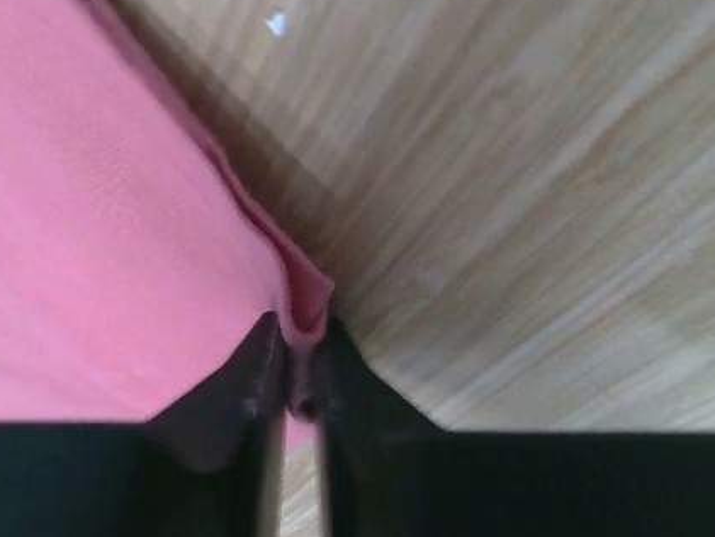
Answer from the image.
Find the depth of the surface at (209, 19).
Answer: 4.7 inches
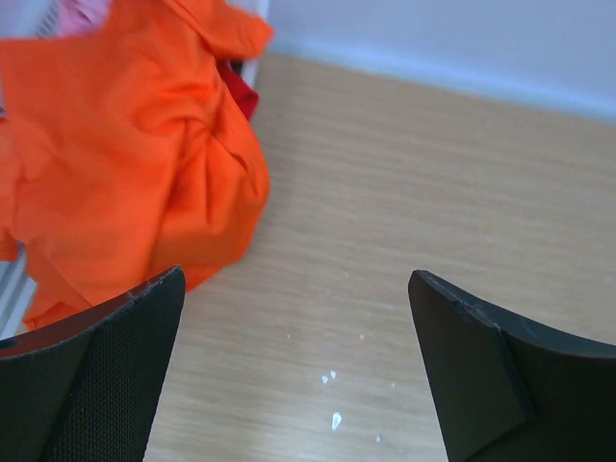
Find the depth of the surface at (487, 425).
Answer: 3.6 inches
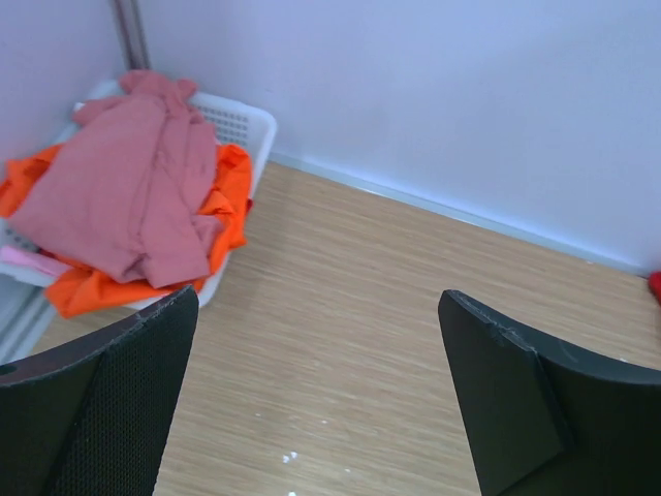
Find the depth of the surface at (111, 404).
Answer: 3.5 inches
